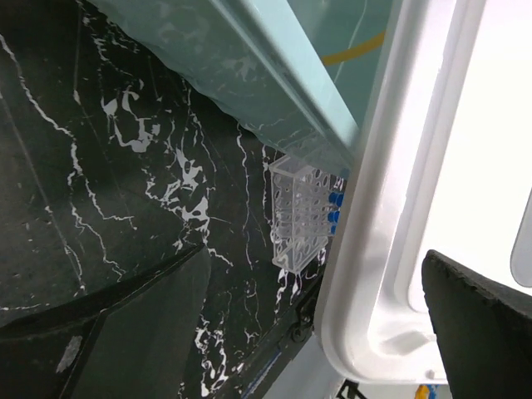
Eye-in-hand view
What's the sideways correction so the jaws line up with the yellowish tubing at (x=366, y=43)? 49 mm right
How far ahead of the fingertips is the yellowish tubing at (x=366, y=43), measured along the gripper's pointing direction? 252 mm
